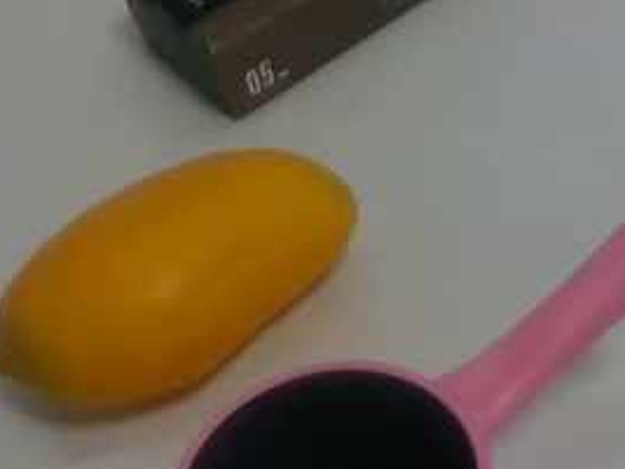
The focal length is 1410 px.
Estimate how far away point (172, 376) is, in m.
0.43
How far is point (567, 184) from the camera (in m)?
0.50
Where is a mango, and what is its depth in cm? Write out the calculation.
Pixel: (162, 280)
Endpoints: (37, 390), (300, 157)
Size in pixels = √((300 − 37)² + (390 − 157)²) = 351 px
Actual size ≈ 11.1 cm
Distance from the camera = focal length × actual size ÷ size in pixels = 1410 × 11.1 ÷ 351 = 44.6 cm
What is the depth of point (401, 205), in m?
0.50
